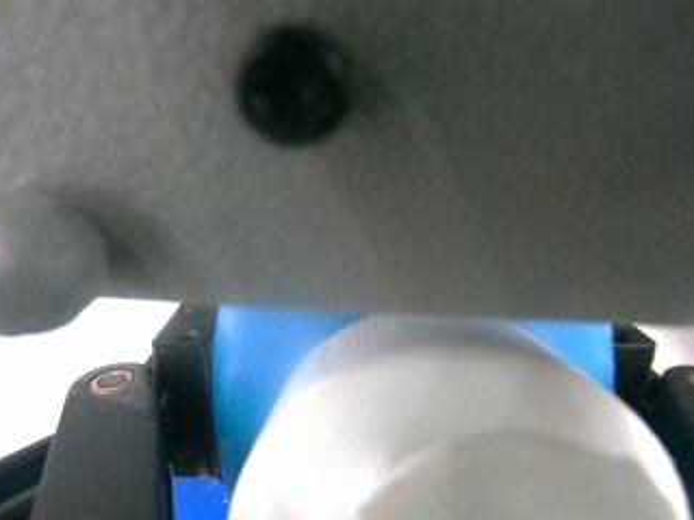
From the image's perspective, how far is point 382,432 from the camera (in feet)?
0.20

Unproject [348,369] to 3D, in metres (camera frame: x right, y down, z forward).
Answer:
(0.000, 0.016, 0.070)

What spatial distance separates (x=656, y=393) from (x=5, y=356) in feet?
1.24

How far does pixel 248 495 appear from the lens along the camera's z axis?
6.3cm

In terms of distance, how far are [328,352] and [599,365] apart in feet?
0.15

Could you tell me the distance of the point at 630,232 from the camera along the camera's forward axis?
5.1 centimetres

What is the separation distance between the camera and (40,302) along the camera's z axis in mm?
51

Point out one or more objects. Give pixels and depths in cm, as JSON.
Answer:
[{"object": "white ribbed cap", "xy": [460, 432], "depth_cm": 5.8}]

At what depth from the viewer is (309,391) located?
69mm

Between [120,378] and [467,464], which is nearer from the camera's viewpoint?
[467,464]

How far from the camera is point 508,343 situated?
0.219ft

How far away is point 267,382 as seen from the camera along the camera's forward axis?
8.1 cm

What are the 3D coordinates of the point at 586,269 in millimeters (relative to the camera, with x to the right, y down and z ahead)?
(27, 1, 54)

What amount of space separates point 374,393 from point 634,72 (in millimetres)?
47

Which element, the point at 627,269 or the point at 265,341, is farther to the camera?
the point at 265,341

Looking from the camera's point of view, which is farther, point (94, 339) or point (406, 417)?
point (94, 339)

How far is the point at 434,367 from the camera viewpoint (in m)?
0.07

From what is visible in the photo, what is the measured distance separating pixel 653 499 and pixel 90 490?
2.74 inches
